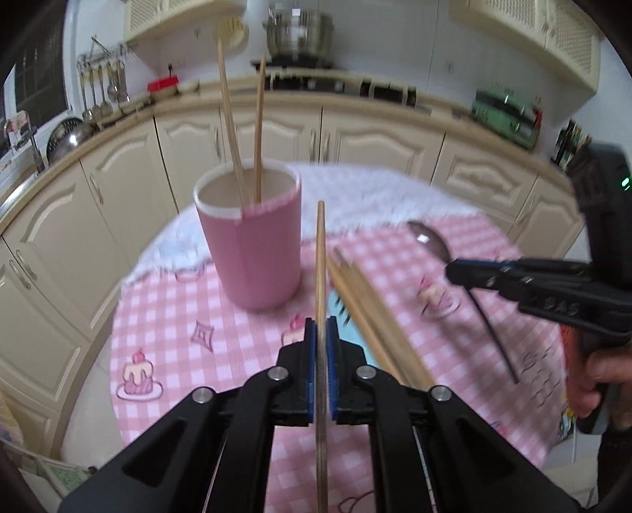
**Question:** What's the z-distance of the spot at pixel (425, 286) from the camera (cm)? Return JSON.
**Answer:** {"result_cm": 24.7}

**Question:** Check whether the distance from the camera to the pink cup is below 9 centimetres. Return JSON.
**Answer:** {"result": false}

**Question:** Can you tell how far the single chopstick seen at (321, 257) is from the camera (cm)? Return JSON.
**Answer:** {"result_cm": 14.7}

